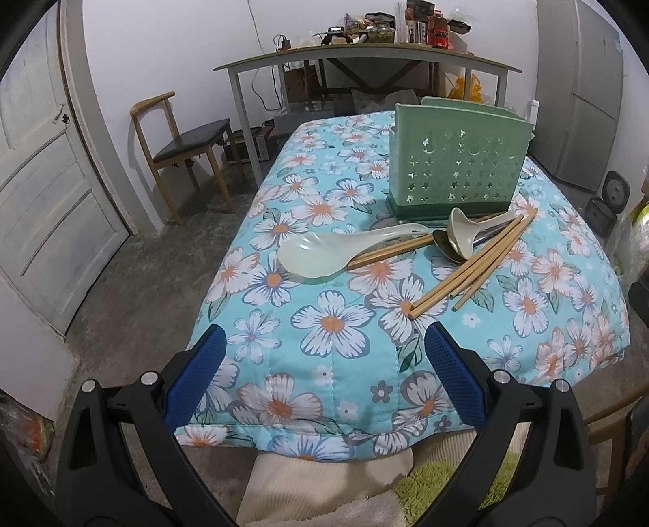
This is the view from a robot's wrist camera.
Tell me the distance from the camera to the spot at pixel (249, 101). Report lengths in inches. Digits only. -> 68.5
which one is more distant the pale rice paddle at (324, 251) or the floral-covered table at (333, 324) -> pale rice paddle
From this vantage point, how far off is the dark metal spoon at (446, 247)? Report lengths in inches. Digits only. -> 8.9
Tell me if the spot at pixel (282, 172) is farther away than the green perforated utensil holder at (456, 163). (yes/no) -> Yes.
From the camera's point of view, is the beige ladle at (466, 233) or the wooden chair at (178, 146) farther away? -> wooden chair
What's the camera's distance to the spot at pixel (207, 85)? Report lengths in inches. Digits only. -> 49.6
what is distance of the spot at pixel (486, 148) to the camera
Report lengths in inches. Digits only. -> 8.8
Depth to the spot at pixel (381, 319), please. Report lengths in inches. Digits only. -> 8.0
